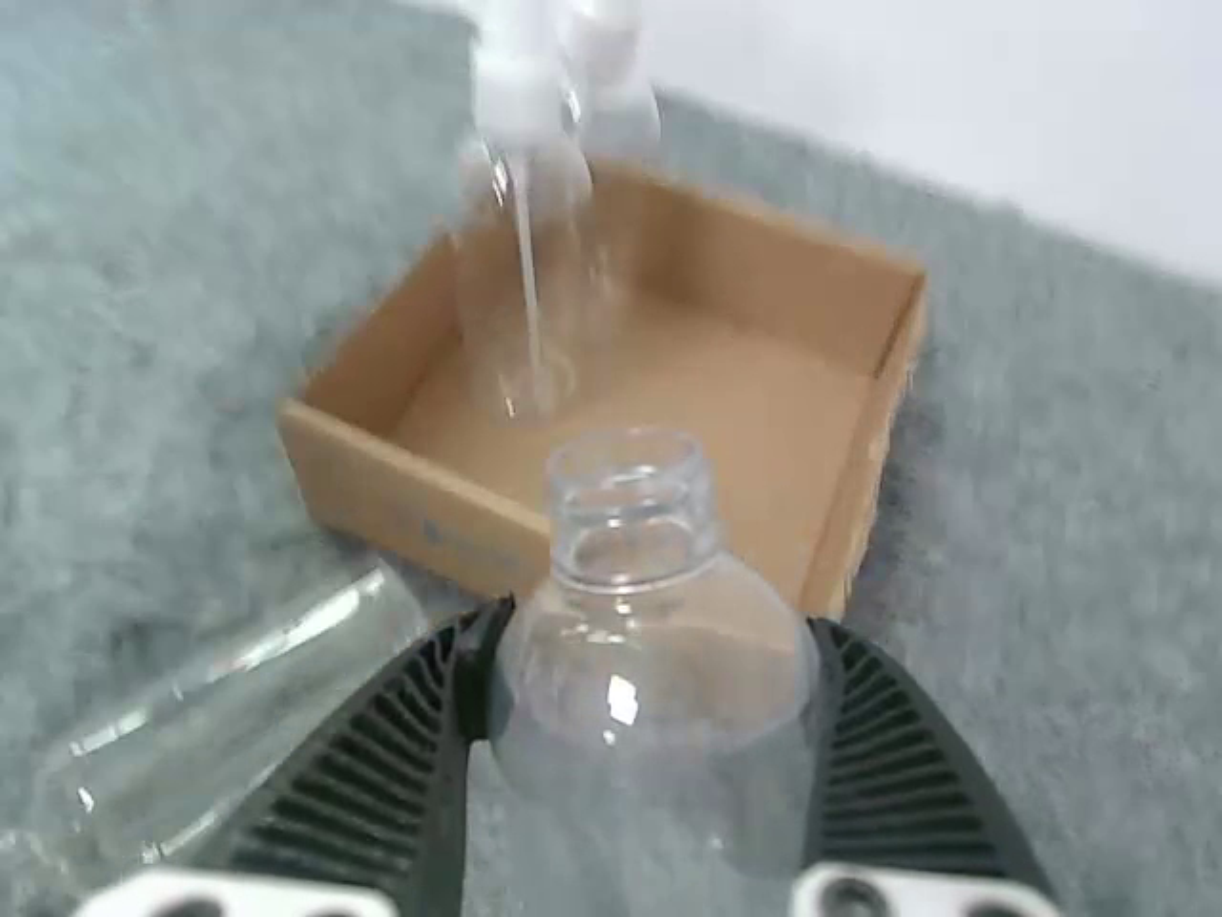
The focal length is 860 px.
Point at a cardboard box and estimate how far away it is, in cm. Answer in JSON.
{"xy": [774, 329], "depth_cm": 34.5}
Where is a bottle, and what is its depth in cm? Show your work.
Position in the image: (652, 707)
Edge pixels: (493, 672), (818, 672)
Apparent span = 818 - 493 = 325 px
True span ~ 4.3 cm
Depth = focal length * true span / apparent span = 860 * 4.3 / 325 = 11.4 cm
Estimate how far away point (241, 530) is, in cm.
27.3
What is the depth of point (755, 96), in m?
0.45
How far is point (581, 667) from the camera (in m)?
0.11
